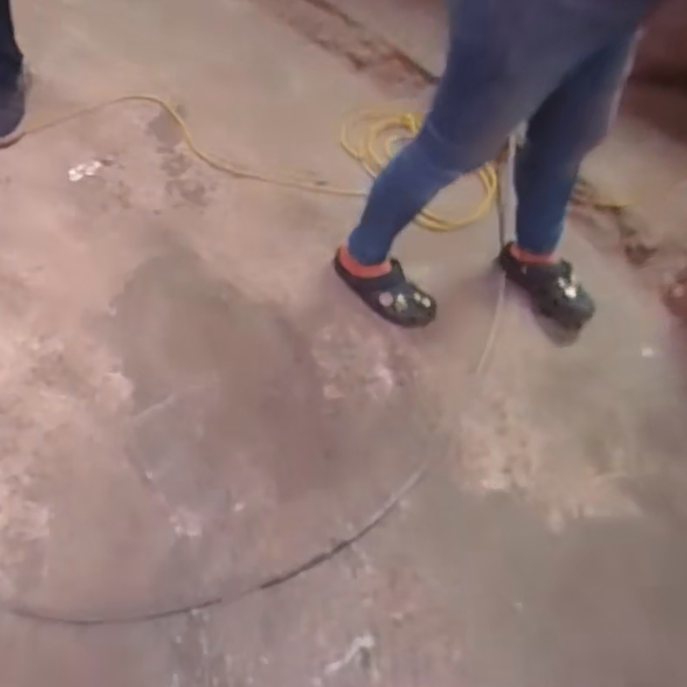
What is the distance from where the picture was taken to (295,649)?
1173mm

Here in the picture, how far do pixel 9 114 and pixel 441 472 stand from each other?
140.0 cm

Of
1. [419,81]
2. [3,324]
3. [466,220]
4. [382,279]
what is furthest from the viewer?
[419,81]

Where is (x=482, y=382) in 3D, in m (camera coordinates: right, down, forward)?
(0.278, 0.079, 1.582)

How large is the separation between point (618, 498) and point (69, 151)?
1.439 m

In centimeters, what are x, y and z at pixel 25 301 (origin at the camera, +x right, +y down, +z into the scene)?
(-69.1, -9.1, 140.7)

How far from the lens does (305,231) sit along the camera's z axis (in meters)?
1.684

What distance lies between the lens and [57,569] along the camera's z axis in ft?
3.751

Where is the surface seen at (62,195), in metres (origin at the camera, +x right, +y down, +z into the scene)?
(-0.677, -0.357, 1.563)

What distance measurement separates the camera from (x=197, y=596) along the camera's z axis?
1.187 meters

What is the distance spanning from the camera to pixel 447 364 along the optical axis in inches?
62.37

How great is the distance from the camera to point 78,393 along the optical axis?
4.418 feet

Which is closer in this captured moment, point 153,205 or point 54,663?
point 54,663

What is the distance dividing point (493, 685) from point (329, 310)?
0.762 metres

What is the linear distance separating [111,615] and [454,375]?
33.48 inches

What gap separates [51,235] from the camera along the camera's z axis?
4.931 ft

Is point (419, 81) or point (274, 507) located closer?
point (274, 507)

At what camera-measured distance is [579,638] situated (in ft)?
4.321

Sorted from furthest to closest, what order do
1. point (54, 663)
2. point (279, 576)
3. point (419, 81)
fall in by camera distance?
point (419, 81) → point (279, 576) → point (54, 663)

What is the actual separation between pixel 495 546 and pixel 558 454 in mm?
253

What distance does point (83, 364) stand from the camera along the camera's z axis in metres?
1.380

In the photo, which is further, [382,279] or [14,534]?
[382,279]

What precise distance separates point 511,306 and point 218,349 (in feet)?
2.264
